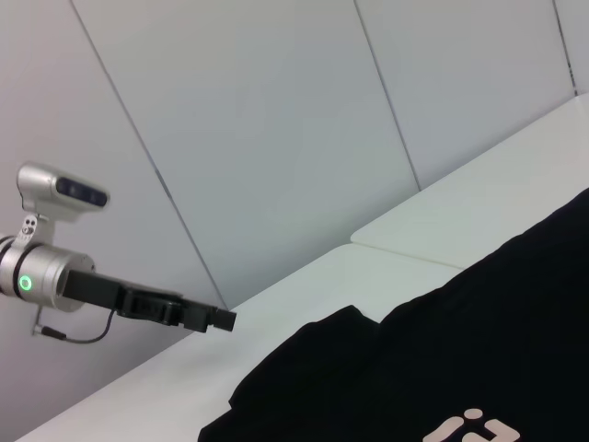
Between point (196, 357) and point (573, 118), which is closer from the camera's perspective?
point (196, 357)

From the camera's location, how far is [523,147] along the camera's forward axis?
95.0 cm

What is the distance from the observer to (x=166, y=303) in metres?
0.56

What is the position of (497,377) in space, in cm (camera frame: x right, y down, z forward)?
(16.1, 12.6, 45.9)

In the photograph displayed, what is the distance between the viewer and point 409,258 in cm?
73.5

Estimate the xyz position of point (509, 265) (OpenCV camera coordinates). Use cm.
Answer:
(22.7, 4.6, 61.0)

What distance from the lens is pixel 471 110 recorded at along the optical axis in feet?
3.27

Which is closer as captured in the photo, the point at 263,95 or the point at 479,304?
the point at 479,304

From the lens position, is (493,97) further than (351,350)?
Yes

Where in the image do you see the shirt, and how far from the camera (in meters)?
(460,369), 0.483 meters

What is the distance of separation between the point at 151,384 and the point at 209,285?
0.20 meters

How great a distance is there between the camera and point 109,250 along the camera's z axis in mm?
808

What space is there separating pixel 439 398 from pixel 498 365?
58 mm

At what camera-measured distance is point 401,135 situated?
3.124ft

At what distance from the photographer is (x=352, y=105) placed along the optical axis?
907 millimetres

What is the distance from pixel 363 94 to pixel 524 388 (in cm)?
58.7

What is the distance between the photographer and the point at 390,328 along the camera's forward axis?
23.09 inches

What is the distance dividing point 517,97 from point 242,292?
614 millimetres
